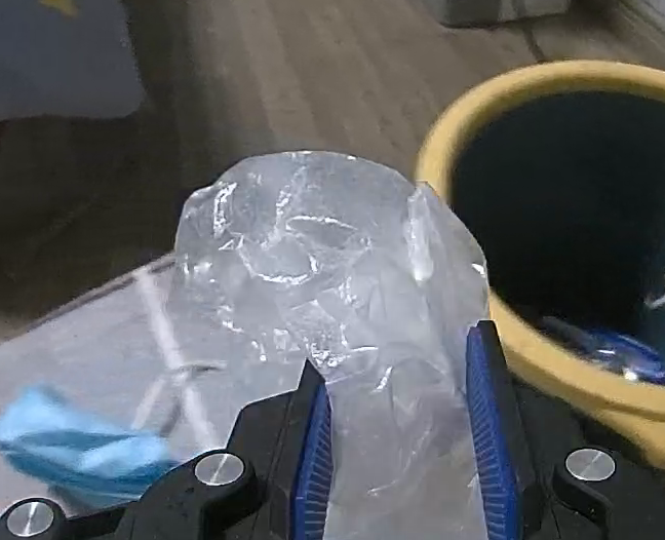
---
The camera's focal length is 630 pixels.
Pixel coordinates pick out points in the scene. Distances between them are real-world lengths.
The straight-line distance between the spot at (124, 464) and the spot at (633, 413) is 20.2 cm.
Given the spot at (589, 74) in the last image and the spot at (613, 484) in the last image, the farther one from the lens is the spot at (589, 74) in the last image.
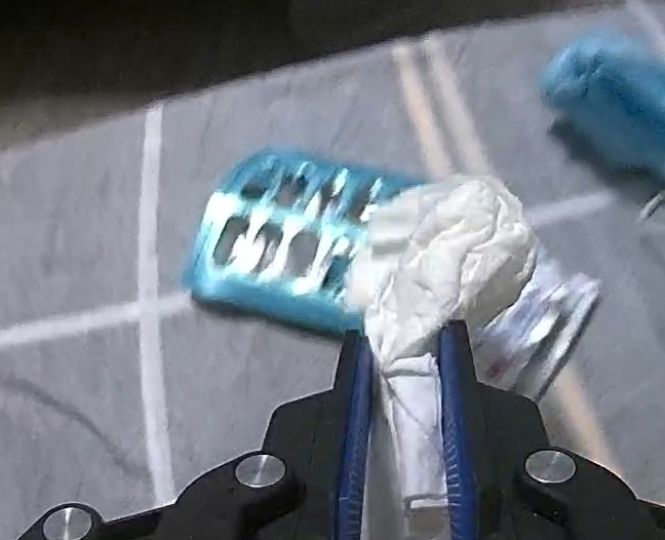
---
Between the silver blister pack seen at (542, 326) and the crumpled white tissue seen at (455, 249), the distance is 7.8 cm.
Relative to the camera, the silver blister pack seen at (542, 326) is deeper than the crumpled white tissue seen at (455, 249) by 6.3 cm.
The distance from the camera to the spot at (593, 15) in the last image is 28.1 cm.
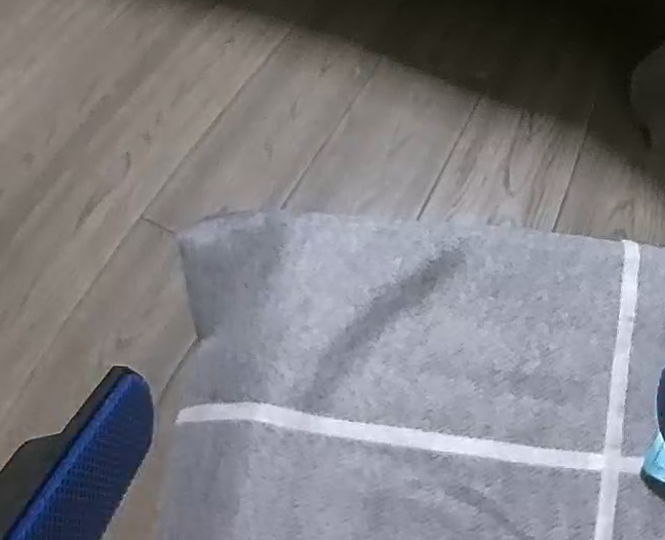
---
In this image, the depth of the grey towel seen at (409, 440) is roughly 24.3 cm.
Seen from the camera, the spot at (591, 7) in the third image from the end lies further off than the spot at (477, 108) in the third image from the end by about 58.2 cm.
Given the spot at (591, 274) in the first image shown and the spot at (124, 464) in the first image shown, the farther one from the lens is the spot at (591, 274) in the first image shown.
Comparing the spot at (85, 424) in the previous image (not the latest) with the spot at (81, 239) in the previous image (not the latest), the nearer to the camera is the spot at (85, 424) in the previous image (not the latest).
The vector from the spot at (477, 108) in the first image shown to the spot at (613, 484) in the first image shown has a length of 30.6 cm.
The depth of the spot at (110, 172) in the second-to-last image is 25.9 cm.
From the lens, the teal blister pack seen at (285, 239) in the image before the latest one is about 22.1 cm away.
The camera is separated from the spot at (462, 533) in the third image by 22.4 cm.
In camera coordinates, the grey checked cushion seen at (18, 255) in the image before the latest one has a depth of 24.0 cm.
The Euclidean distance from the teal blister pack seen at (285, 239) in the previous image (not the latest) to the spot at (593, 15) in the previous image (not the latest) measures 19.8 cm.
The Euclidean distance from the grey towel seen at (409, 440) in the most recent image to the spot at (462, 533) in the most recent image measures 4.2 cm.
